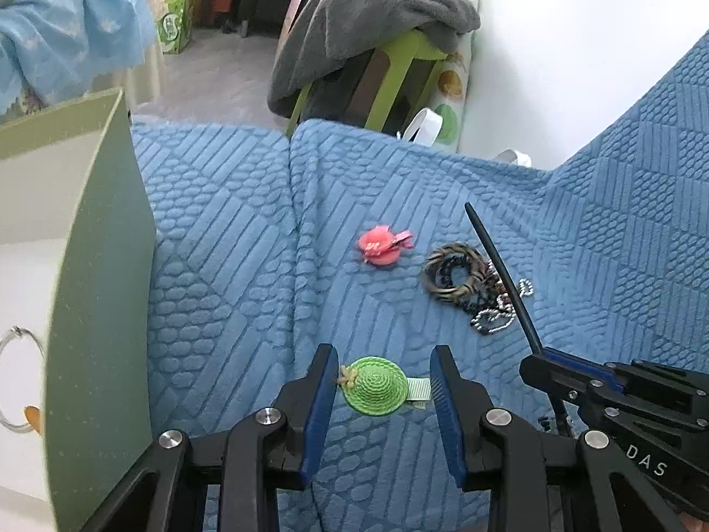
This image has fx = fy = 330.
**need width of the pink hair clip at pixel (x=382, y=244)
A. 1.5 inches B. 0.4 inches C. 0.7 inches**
A

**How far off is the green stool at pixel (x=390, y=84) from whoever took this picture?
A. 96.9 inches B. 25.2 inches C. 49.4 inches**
B

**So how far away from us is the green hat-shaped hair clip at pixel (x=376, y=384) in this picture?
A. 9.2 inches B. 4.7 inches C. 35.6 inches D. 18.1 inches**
B

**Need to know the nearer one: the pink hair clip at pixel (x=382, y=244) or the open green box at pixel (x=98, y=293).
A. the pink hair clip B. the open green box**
B

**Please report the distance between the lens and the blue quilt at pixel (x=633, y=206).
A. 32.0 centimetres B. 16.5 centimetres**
A

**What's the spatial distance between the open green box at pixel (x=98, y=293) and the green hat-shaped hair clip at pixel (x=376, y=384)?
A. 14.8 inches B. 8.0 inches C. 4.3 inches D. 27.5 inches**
C

